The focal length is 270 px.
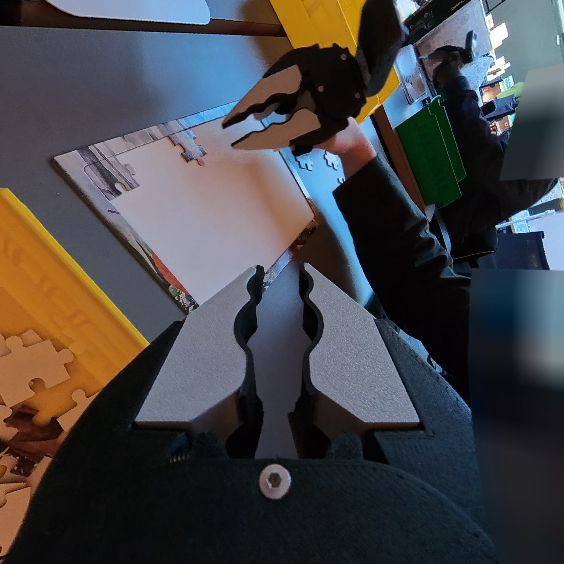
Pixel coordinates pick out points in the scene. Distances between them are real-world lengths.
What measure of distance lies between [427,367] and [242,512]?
0.060m

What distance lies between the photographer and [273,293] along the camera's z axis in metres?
0.364

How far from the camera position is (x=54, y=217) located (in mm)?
215

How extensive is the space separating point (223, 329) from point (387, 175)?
1.400 ft

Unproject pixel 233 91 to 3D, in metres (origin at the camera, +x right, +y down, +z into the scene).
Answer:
(-0.068, -0.264, 0.391)

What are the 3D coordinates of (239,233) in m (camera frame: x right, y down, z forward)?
(-0.054, -0.060, 0.345)

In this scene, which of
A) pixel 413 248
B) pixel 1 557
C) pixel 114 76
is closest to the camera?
pixel 1 557

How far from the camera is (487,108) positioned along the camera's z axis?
2.766 metres

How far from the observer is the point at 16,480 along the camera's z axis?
0.166 metres

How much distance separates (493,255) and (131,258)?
5.313 feet

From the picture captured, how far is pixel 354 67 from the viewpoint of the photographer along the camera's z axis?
311 mm

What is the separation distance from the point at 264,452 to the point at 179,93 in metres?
0.423

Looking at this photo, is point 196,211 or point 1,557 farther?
point 196,211

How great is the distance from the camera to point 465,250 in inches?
50.30

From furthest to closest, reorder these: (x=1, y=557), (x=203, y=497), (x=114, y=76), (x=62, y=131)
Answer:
(x=114, y=76) > (x=62, y=131) > (x=1, y=557) > (x=203, y=497)

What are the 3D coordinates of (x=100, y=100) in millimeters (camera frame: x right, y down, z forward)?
(-168, -167, 259)

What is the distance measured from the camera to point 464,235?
1.163 meters

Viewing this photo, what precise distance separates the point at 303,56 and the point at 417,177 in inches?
27.89

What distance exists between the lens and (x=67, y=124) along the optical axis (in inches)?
9.28

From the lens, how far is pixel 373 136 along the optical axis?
75.5cm

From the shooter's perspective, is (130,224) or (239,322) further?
(130,224)

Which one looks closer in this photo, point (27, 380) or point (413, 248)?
point (27, 380)

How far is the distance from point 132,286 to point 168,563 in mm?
238
